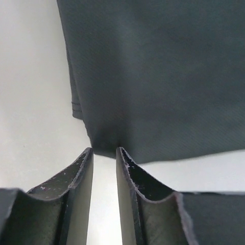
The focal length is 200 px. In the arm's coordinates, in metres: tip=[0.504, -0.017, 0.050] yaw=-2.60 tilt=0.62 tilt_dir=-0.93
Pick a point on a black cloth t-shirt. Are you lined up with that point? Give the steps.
Black cloth t-shirt: pixel (175, 76)
Where the gripper would land, going straight down: (105, 146)
Offset right in the image ≈ 0.049 m
Offset up in the image ≈ 0.054 m
Image right, in the arm's axes = (cos(yaw), sin(yaw)) = (cos(-2.60), sin(-2.60)) = (-0.857, -0.516)
Image up, in the arm's axes = (-sin(yaw), cos(yaw)) = (0.516, -0.857)
Move = offset right · image right + offset up · image up = 0.049 · (-0.857, -0.516) + 0.054 · (0.516, -0.857) = (-0.014, -0.072) m
Goal = tip + move = (0.504, -0.017) + (-0.014, -0.072) = (0.490, -0.089) m
Length of the move = √((-0.014)² + (-0.072)²) = 0.073 m
Lined up (within 0.02 m)? 0.073 ≥ 0.02, so no
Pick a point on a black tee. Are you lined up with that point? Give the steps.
Black tee: pixel (165, 76)
Where the gripper would land, going straight down: (105, 146)
Offset right in the image ≈ 0.042 m
Offset up in the image ≈ 0.055 m
Image right, in the arm's axes = (cos(yaw), sin(yaw)) = (cos(-2.60), sin(-2.60)) = (-0.857, -0.516)
Image up, in the arm's axes = (-sin(yaw), cos(yaw)) = (0.516, -0.857)
Move = offset right · image right + offset up · image up = 0.042 · (-0.857, -0.516) + 0.055 · (0.516, -0.857) = (-0.008, -0.069) m
Goal = tip + move = (0.504, -0.017) + (-0.008, -0.069) = (0.496, -0.086) m
Length of the move = √((-0.008)² + (-0.069)²) = 0.069 m
Lined up (within 0.02 m)? 0.069 ≥ 0.02, so no
